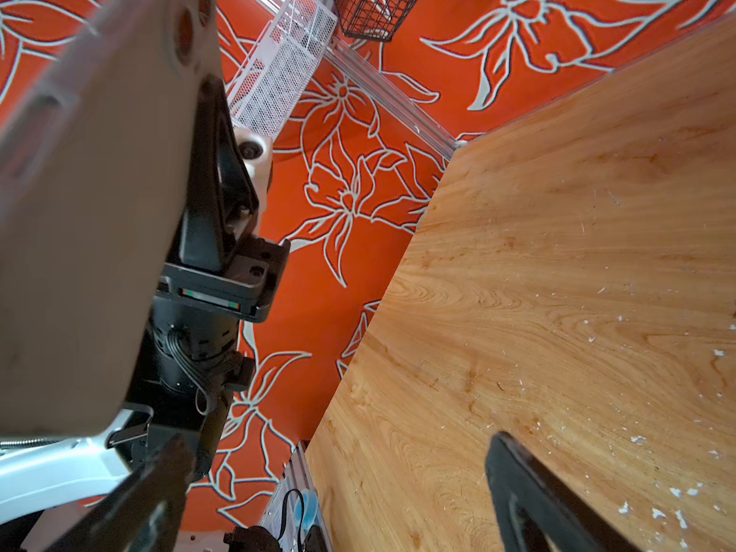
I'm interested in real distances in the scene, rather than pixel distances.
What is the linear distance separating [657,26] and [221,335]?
0.59m

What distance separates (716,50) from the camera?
0.34 m

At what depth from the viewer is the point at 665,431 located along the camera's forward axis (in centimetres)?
24.1

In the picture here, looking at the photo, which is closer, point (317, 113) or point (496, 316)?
point (496, 316)

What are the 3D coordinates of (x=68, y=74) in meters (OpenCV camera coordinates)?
(-0.068, -0.043, 0.065)

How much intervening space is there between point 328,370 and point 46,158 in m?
0.71

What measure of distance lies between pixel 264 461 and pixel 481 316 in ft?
1.83

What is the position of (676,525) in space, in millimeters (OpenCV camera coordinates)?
(184, 140, 216)

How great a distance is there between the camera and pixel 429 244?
647 millimetres

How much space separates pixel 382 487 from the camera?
1.431 feet

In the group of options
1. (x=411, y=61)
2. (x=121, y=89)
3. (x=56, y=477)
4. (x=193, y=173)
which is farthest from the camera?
(x=411, y=61)

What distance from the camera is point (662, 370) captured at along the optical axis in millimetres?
258

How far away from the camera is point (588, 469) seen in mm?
265

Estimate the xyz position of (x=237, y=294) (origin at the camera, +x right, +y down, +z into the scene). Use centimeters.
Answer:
(-6.7, 0.8, 15.9)

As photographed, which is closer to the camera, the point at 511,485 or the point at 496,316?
the point at 511,485

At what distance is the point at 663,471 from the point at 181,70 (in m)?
0.34

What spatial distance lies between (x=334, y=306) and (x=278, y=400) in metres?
0.23

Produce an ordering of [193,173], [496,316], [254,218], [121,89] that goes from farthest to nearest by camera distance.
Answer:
[496,316], [254,218], [193,173], [121,89]

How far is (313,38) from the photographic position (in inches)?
21.86

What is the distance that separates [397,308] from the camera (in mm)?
634

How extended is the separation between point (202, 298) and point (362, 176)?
0.62 metres

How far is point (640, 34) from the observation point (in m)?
0.43

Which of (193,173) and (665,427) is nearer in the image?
(193,173)
